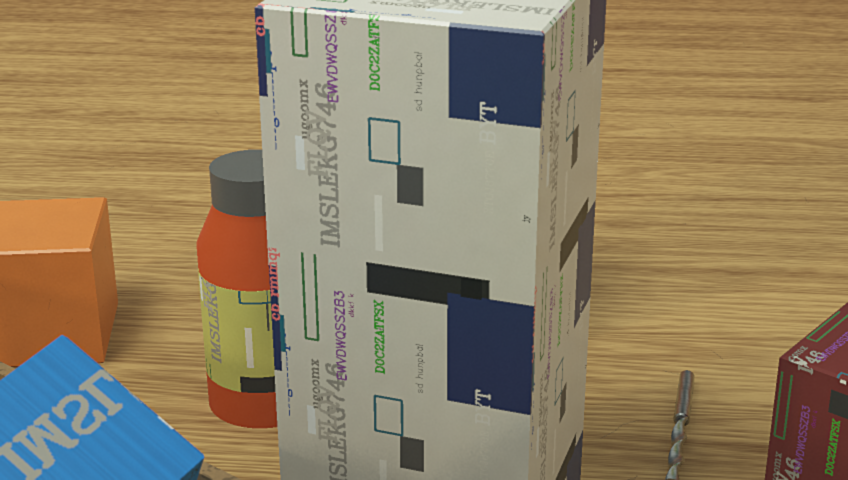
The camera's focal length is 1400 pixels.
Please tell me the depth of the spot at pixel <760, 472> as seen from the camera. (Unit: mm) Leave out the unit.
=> 485
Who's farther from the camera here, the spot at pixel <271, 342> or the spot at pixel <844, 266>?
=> spot at pixel <844, 266>
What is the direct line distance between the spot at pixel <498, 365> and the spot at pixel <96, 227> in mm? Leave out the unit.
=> 243
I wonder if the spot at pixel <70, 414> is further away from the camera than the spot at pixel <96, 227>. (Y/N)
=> N
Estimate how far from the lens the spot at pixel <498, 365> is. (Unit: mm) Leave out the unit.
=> 360
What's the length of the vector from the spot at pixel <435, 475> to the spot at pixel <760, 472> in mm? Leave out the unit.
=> 154
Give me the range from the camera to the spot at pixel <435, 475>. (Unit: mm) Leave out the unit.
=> 381
